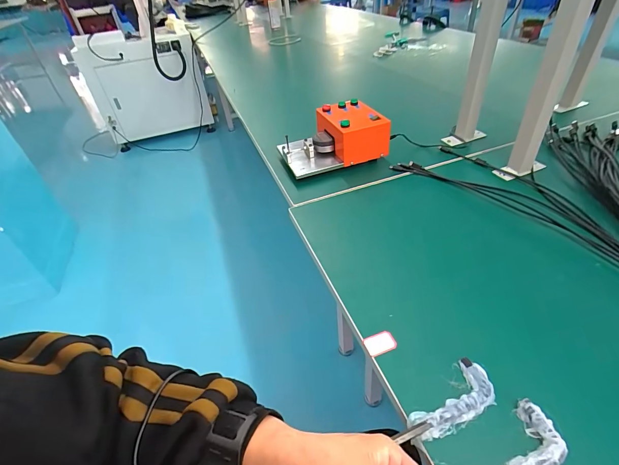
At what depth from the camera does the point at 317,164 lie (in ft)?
2.296

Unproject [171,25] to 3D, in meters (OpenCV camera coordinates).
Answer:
(-0.984, -1.471, 2.318)

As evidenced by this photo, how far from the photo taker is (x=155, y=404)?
28.8 centimetres

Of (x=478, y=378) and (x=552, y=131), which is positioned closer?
(x=478, y=378)

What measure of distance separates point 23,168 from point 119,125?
1.210 metres

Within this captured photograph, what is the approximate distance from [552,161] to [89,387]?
816 mm

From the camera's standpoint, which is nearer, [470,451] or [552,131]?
[470,451]

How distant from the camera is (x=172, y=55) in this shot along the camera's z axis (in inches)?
87.37

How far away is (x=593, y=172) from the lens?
618 mm

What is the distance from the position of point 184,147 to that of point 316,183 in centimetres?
230.3

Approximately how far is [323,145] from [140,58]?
7.137 ft

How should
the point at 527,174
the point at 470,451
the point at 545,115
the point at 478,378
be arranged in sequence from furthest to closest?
1. the point at 527,174
2. the point at 545,115
3. the point at 478,378
4. the point at 470,451

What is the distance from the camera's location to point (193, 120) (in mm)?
2636

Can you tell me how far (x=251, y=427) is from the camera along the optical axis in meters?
0.268

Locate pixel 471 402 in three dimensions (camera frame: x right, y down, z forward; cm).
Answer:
(16.1, 16.8, 32.3)

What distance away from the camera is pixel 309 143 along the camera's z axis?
0.702 meters

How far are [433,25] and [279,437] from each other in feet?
6.714

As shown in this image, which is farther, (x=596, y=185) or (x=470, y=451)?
(x=596, y=185)

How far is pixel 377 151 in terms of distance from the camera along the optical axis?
2.200ft

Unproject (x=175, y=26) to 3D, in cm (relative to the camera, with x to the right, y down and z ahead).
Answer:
(-95.3, -145.8, 231.4)

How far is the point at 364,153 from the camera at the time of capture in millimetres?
673

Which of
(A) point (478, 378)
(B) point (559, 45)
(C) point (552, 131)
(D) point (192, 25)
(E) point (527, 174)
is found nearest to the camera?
(A) point (478, 378)

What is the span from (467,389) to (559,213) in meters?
0.356
